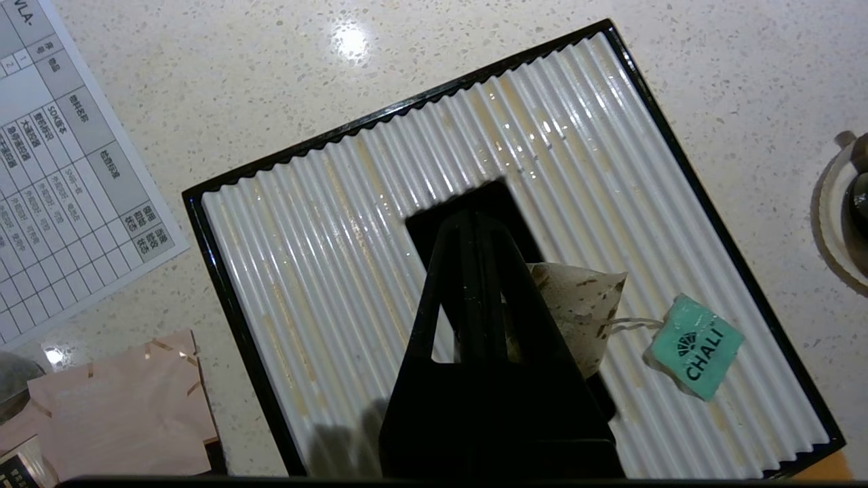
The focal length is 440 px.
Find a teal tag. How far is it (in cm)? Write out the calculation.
Position in the image: (697, 341)
Edge pixels: (663, 328), (728, 367)
Apparent span = sqrt((728 - 663)^2 + (367 - 328)^2) = 76 px
Actual span: about 1.9 cm
Depth = focal length * actual span / apparent span = 440 * 1.9 / 76 = 11.0 cm
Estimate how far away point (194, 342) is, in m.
0.256
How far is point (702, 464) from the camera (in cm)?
11.0
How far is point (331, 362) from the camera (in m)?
0.120
